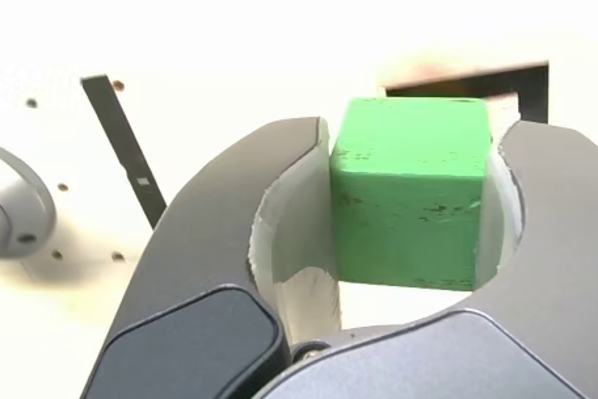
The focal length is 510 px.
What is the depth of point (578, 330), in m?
0.06
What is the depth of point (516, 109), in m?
0.32
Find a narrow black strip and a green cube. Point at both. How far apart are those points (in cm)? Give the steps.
Narrow black strip: at (527, 82), depth: about 30.9 cm
Green cube: at (420, 213), depth: about 11.2 cm
Gap across the image: about 11.8 cm
Depth gap = 30.9 - 11.2 = 19.7 cm
Distance = sqrt(gap across the image^2 + depth gap^2) = sqrt(11.8^2 + 19.7^2) = 23.0 cm
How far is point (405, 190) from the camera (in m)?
0.11
